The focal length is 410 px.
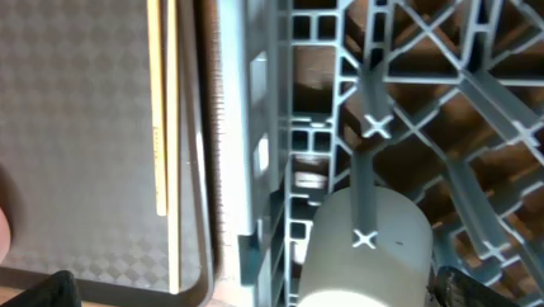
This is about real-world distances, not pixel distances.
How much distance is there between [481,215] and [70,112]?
267 mm

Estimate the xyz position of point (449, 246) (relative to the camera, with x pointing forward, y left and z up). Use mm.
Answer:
(256, -107, -57)

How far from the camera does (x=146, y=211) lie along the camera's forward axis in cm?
31.6

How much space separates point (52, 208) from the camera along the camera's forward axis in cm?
33.3

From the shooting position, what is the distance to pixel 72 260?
35.5 cm

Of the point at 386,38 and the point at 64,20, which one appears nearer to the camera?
the point at 386,38

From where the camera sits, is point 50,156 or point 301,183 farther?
point 50,156

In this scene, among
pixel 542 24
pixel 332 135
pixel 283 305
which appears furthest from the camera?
pixel 283 305

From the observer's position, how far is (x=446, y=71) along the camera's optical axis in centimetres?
23.0

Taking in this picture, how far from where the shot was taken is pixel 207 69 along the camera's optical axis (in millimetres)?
260

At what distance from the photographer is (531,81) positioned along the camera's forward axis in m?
0.219

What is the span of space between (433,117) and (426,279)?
93mm

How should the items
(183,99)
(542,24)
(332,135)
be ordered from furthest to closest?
(183,99) → (332,135) → (542,24)

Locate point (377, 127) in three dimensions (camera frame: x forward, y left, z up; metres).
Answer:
(0.161, -0.040, 0.010)

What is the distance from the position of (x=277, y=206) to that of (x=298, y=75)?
0.082 metres

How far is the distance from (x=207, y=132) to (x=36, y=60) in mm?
131

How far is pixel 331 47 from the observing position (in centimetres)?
23.9

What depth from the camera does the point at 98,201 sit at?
1.051 ft

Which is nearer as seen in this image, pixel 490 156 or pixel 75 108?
pixel 490 156

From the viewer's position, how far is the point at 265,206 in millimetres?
213

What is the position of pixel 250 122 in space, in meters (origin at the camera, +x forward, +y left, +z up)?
(0.170, 0.009, 0.013)

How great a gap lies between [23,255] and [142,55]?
0.778 feet

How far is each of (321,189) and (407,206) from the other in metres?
0.059
